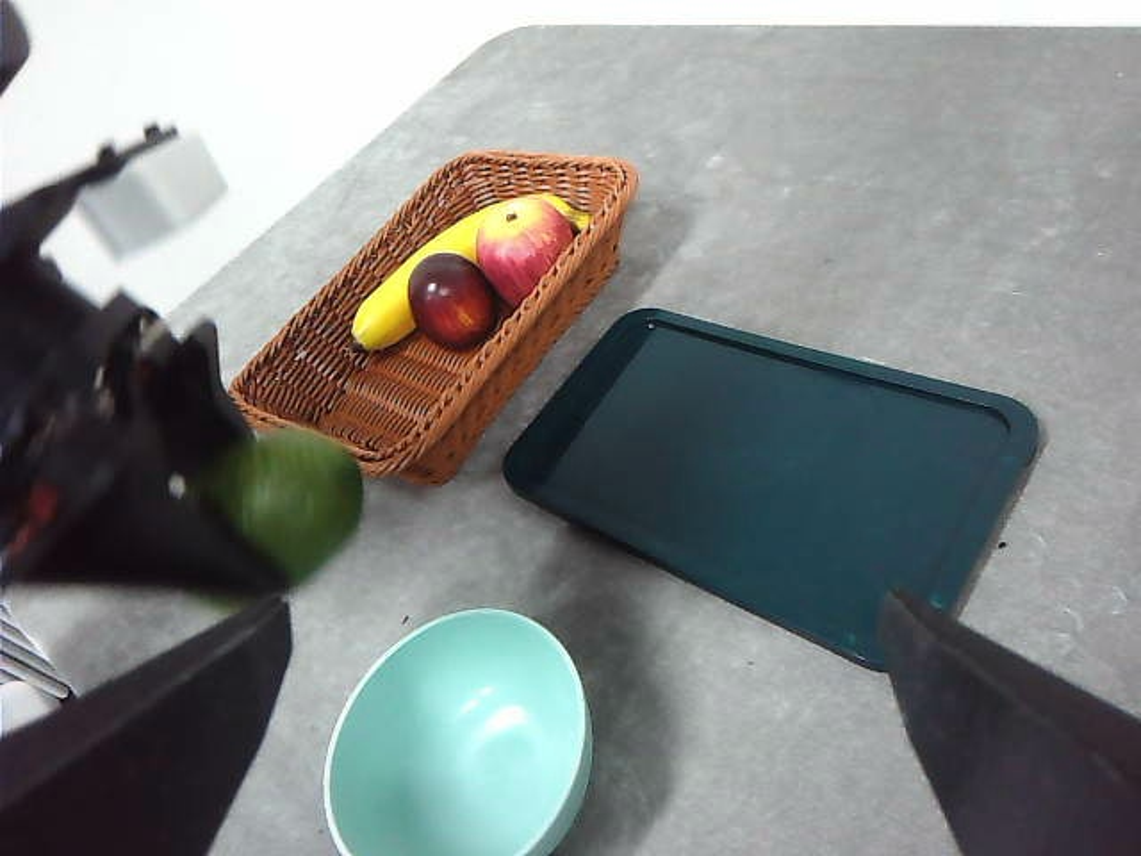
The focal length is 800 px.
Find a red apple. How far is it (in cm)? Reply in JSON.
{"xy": [525, 232], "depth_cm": 53.8}
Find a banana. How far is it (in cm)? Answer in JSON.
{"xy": [382, 321], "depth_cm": 57.4}
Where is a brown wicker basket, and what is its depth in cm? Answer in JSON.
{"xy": [410, 405], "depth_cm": 56.1}
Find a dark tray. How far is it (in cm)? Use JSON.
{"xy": [806, 482], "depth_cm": 42.5}
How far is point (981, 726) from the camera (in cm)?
9.5
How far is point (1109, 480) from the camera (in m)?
0.377
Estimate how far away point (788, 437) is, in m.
0.447
